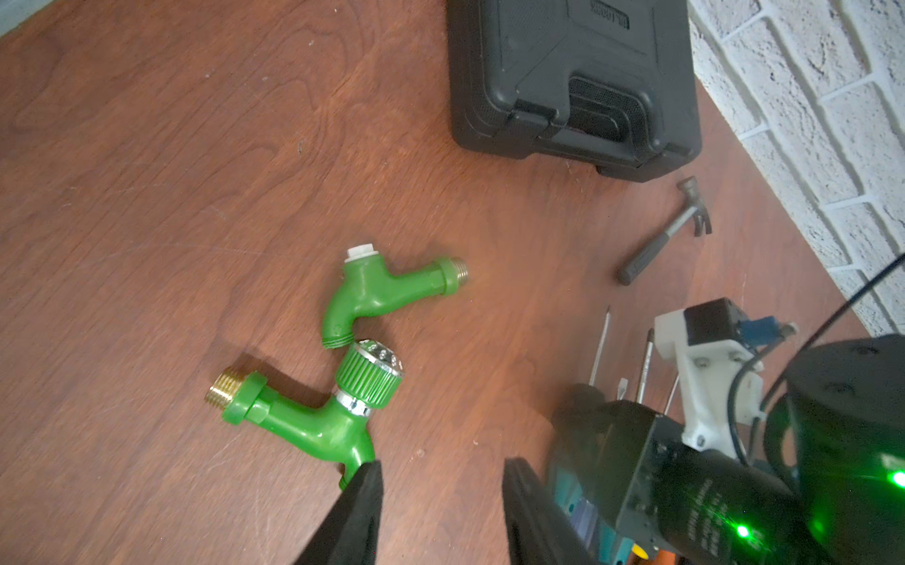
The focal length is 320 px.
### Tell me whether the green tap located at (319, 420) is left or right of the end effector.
Left

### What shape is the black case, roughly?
Rectangular with rounded corners

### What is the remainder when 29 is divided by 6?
The remainder is 5.

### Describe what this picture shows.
A robot gripper is above a brown wooden surface holding two green taps, a hammer, a black plastic case and some other tools, with a white brick wall at one side.

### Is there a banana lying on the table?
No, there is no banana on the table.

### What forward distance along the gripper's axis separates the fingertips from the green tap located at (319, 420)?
70 mm

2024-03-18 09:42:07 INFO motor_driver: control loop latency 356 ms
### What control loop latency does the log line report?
356 ms

